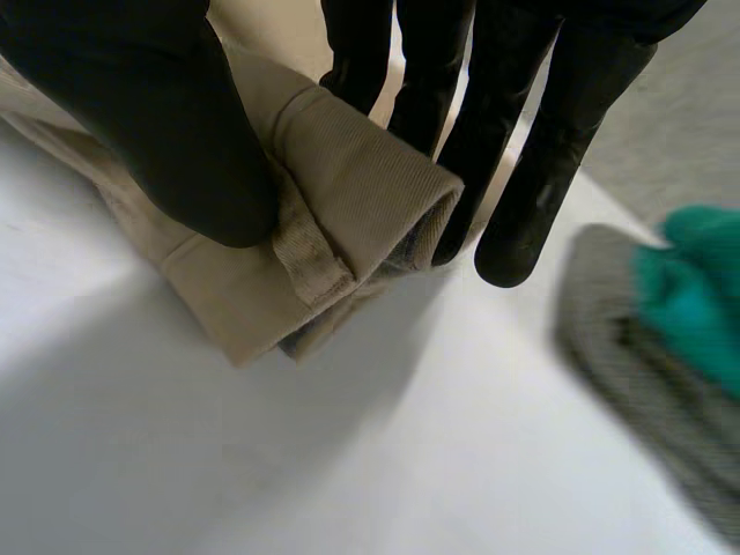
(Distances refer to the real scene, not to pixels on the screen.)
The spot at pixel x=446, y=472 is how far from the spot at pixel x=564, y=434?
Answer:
84 millimeters
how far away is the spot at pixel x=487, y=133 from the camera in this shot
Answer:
127 millimeters
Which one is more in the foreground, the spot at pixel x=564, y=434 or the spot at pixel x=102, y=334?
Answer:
the spot at pixel x=102, y=334
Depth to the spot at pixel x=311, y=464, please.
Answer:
143 millimeters
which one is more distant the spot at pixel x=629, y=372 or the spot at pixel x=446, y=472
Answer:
the spot at pixel x=629, y=372
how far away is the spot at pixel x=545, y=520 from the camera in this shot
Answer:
180 millimeters
